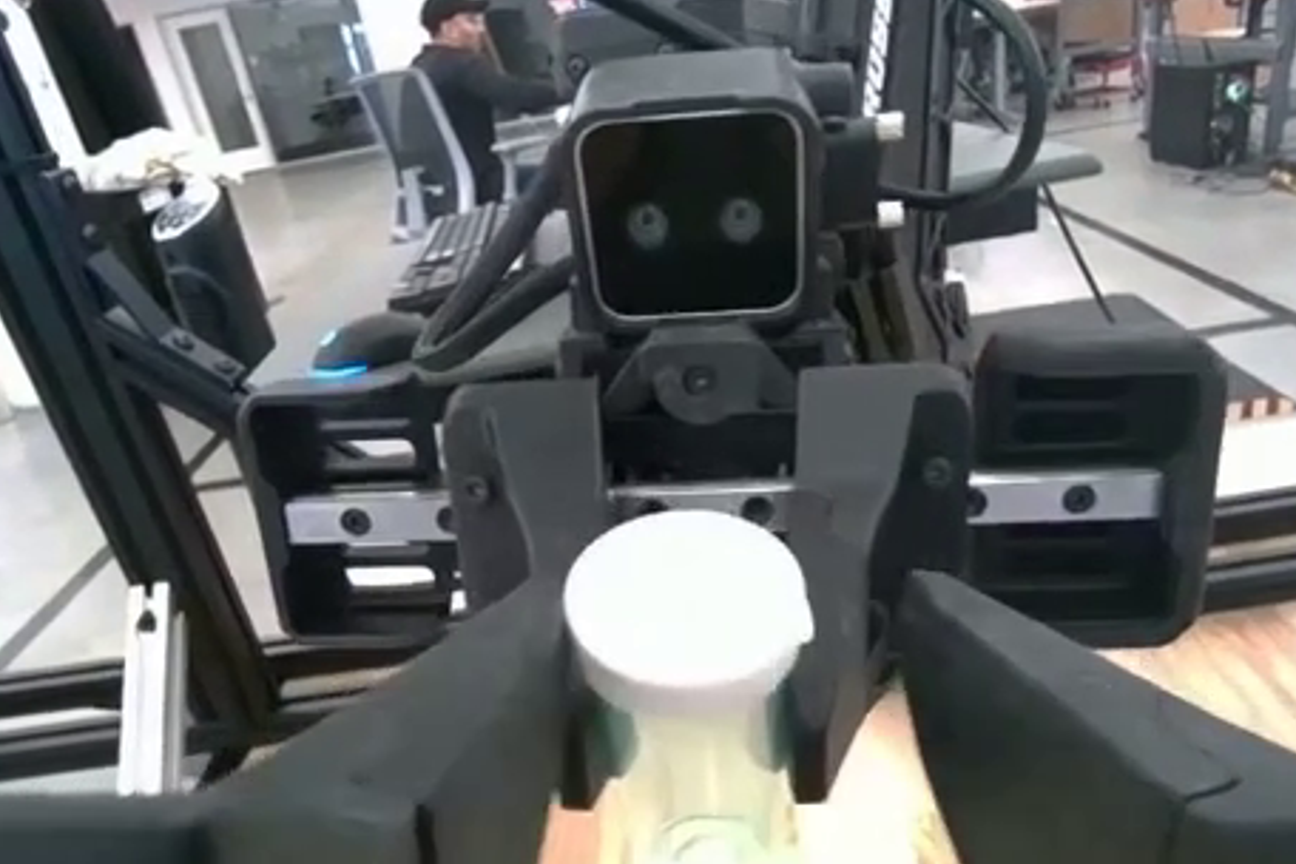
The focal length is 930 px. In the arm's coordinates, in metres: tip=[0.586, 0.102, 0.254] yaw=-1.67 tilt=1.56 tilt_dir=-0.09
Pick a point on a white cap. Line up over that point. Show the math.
White cap: pixel (686, 603)
Spot straight below the gripper: (740, 613)
Offset right in the image ≈ -0.005 m
Offset up in the image ≈ -0.010 m
Image right, in the arm's axes = (cos(yaw), sin(yaw)) = (cos(-1.67), sin(-1.67)) = (-0.099, -0.995)
Image up, in the arm's axes = (-sin(yaw), cos(yaw)) = (0.995, -0.099)
Move = offset right × image right + offset up × image up = -0.005 × (-0.099, -0.995) + (-0.010) × (0.995, -0.099) = (-0.009, 0.006) m
New position = tip + move = (0.586, 0.102) + (-0.009, 0.006) = (0.577, 0.108) m
Length of the move = √((-0.009)² + 0.006²) = 0.011 m
Already lined up (within 0.02 m)? 0.011 < 0.02, so yes
